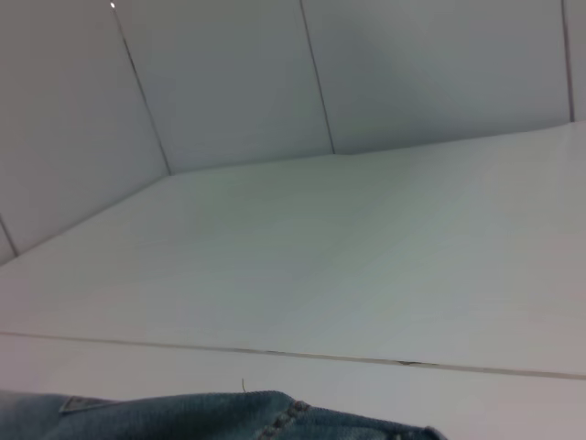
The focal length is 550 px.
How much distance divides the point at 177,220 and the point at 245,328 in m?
0.42

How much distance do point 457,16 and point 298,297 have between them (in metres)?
0.53

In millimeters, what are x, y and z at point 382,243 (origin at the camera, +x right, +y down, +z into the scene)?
(90, 24, 597)

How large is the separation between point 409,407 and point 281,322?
0.553 feet

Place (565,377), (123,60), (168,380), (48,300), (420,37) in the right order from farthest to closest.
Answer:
(123,60) → (420,37) → (48,300) → (168,380) → (565,377)

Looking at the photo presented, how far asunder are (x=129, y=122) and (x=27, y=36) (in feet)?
0.76

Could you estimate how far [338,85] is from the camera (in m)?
0.93

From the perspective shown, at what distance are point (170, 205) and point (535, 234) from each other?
635 mm

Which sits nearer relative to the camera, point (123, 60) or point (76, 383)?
point (76, 383)

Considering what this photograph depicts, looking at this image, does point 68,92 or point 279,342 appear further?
point 68,92

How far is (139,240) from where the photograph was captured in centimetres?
83.5

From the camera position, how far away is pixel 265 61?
37.98 inches

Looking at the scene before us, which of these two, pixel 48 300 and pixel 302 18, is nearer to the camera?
pixel 48 300

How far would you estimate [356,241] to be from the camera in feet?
2.02

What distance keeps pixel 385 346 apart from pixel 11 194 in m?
0.70

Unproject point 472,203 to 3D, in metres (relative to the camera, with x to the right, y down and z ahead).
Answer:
(0.199, -0.020, 0.638)

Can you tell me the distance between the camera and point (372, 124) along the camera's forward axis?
0.94 m

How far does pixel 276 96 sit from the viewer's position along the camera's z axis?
3.238 ft

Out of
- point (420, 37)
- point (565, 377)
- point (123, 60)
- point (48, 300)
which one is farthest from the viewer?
point (123, 60)

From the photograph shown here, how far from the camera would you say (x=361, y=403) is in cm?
35.9

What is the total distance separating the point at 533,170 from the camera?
2.267ft

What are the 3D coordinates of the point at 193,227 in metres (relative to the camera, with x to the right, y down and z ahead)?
(-0.156, 0.010, 0.821)

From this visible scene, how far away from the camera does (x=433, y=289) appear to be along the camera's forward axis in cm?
47.5
